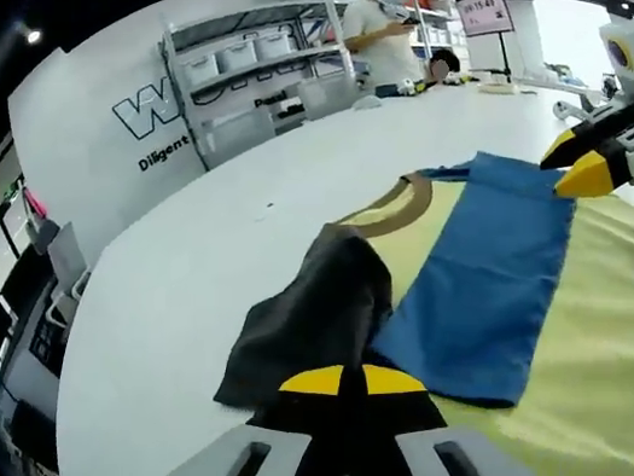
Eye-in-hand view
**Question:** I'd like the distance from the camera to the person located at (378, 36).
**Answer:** 100.4 centimeters, roughly.

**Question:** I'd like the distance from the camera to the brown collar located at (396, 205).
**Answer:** 24.7 centimeters, roughly.

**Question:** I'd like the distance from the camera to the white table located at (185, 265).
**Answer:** 31.3 centimeters, roughly.

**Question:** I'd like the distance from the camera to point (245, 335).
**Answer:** 16.6 centimeters, roughly.

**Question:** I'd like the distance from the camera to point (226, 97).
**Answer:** 218.4 centimeters, roughly.

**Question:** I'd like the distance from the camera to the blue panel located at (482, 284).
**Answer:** 13.9 centimeters, roughly.

